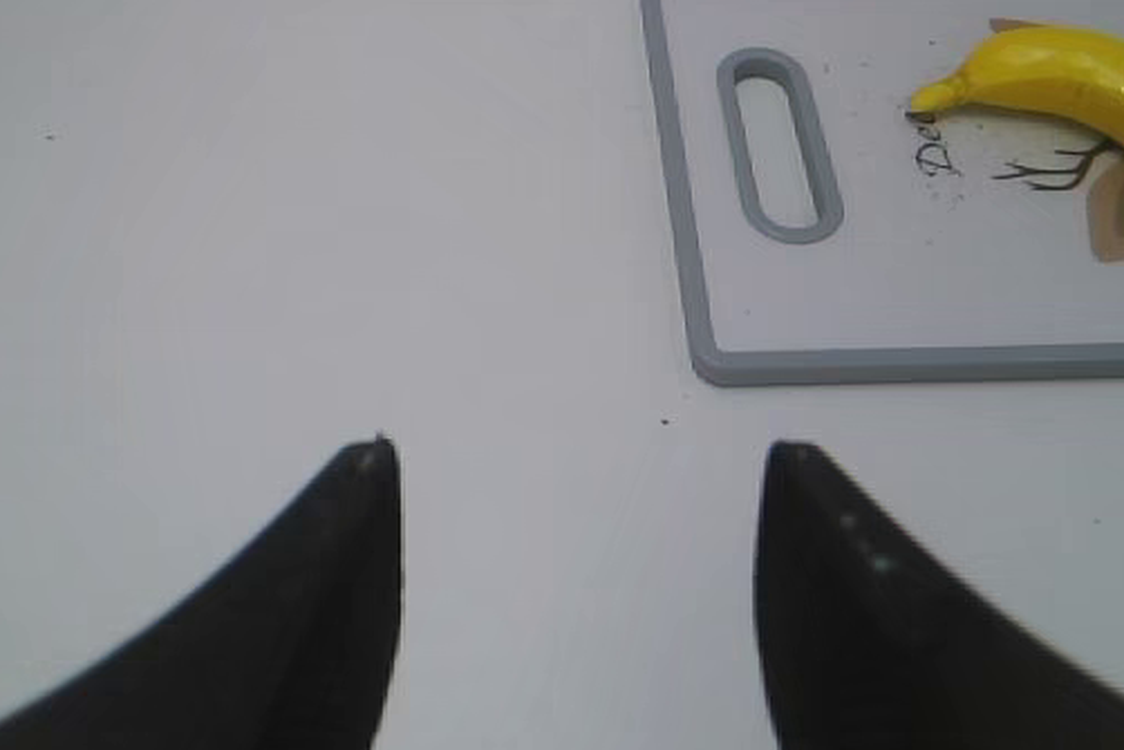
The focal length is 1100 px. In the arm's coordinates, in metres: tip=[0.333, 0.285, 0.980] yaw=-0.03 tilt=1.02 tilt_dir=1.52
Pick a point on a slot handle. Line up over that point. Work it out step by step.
Slot handle: pixel (778, 142)
Spot straight below the gripper: below the picture
Gap right in the picture ≈ 0.096 m
Gap up in the picture ≈ 0.270 m
Picture right, in the arm's axes = (cos(yaw), sin(yaw)) = (cos(-0.03), sin(-0.03)) = (1.000, -0.030)
Picture up, in the arm's axes = (-sin(yaw), cos(yaw)) = (0.030, 1.000)
Move = gap right · picture right + gap up · picture up = 0.096 · (1.000, -0.030) + 0.270 · (0.030, 1.000) = (0.104, 0.267) m
Goal = tip + move = (0.333, 0.285) + (0.104, 0.267) = (0.437, 0.552) m
Length of the move = √(0.104² + 0.267²) = 0.287 m
Lined up already (within 0.02 m)? 0.287 ≥ 0.02, so no
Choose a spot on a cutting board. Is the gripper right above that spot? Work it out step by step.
Cutting board: pixel (699, 245)
Spot straight below the gripper: below the picture
Gap right in the picture ≈ 0.059 m
Gap up in the picture ≈ 0.210 m
Picture right, in the arm's axes = (cos(yaw), sin(yaw)) = (cos(-0.03), sin(-0.03)) = (1.000, -0.030)
Picture up, in the arm's axes = (-sin(yaw), cos(yaw)) = (0.030, 1.000)
Move = gap right · picture right + gap up · picture up = 0.059 · (1.000, -0.030) + 0.210 · (0.030, 1.000) = (0.065, 0.208) m
Goal = tip + move = (0.333, 0.285) + (0.065, 0.208) = (0.398, 0.493) m
Length of the move = √(0.065² + 0.208²) = 0.218 m
Lined up (within 0.02 m)? 0.218 ≥ 0.02, so no
